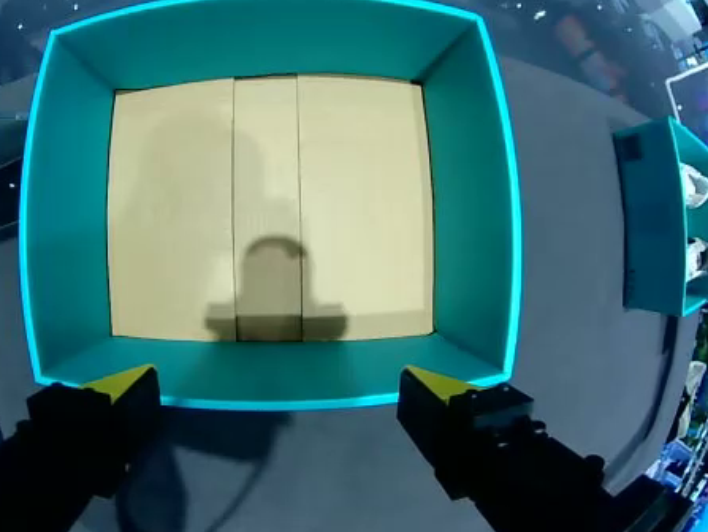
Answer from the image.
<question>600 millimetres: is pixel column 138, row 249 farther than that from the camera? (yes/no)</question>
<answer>no</answer>
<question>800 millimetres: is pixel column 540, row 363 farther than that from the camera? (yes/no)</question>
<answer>no</answer>
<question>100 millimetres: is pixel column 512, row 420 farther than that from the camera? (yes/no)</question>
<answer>no</answer>
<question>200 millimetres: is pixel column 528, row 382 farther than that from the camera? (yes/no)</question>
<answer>yes</answer>
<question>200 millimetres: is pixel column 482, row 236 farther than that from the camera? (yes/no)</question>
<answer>yes</answer>
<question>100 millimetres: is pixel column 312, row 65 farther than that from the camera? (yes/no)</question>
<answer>yes</answer>
